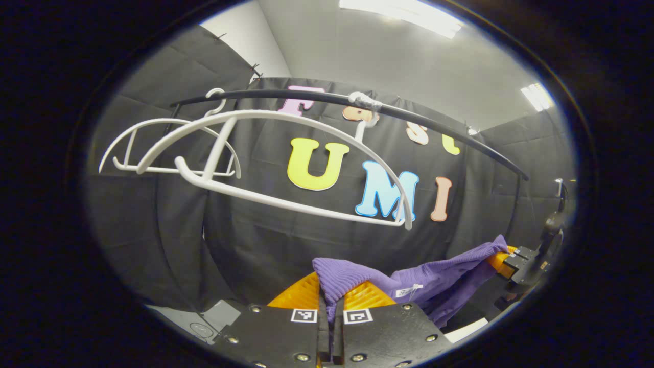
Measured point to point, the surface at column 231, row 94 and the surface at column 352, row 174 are 72.4 centimeters apart.
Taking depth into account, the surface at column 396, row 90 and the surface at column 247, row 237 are 286.2 centimeters apart.
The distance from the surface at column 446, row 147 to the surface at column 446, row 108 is 201.4 centimeters.
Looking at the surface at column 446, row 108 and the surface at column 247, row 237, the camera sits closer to the surface at column 247, row 237.
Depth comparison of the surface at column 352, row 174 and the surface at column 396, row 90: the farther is the surface at column 396, row 90.
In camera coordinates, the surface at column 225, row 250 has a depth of 73.0 centimeters.
